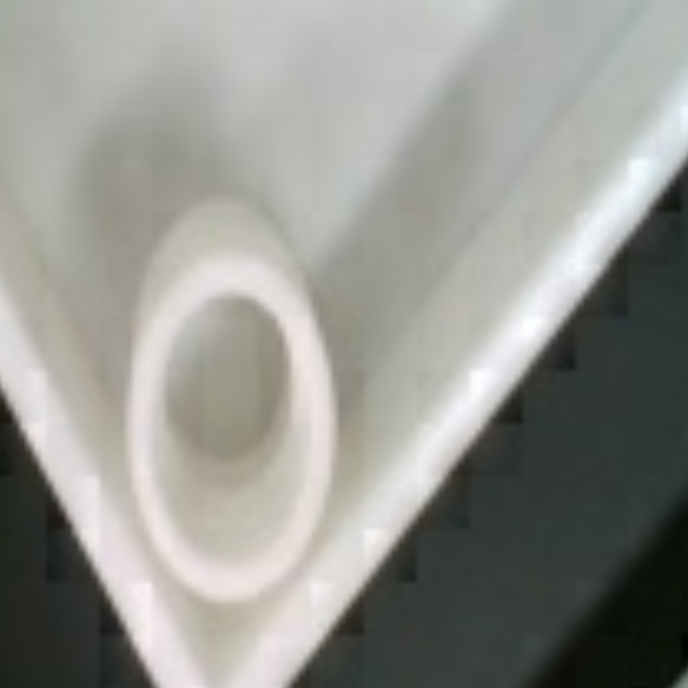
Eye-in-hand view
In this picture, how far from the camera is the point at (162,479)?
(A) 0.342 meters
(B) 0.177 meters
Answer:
B
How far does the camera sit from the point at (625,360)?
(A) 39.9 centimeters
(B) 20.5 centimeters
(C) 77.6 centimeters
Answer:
B
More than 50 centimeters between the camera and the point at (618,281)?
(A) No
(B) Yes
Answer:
A
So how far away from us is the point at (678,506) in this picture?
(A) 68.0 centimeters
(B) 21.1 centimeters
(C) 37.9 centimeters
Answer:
B
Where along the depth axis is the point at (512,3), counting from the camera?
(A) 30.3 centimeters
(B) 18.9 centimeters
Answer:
B
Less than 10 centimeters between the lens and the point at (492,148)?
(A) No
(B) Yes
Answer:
A
